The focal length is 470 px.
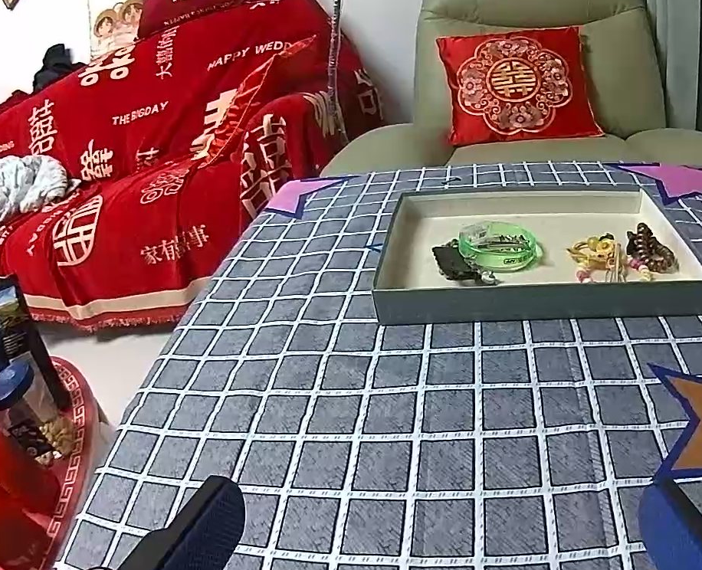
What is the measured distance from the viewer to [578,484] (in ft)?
0.753

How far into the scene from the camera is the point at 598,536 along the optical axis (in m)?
0.199

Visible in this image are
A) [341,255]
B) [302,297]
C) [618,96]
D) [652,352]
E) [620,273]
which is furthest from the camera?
[618,96]

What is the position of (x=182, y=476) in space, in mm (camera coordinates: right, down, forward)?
(-123, 129, 299)

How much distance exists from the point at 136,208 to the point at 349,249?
1.046 m

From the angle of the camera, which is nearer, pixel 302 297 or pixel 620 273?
pixel 620 273

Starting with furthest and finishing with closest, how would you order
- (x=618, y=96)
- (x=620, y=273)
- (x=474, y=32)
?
(x=474, y=32) > (x=618, y=96) > (x=620, y=273)

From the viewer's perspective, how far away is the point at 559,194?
50.5 cm

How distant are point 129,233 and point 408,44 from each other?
4.190ft

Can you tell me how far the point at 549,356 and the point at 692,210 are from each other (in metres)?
0.356

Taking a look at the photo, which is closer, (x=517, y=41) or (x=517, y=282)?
(x=517, y=282)

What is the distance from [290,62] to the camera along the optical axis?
47.13 inches

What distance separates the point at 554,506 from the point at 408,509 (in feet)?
0.275

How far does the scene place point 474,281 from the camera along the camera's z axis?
1.379 feet

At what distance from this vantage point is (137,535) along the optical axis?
0.855ft

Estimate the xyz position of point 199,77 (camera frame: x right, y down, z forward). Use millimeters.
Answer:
(-615, -811, 1664)

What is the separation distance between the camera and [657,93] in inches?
45.64

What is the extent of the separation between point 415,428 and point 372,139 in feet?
2.960

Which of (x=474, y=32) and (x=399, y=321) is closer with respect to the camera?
(x=399, y=321)

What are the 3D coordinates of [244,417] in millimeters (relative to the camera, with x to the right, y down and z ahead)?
(-81, 96, 336)

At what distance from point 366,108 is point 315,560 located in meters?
1.704

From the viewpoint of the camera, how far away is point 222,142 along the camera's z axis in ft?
4.286

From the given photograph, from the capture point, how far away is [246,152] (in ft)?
3.752
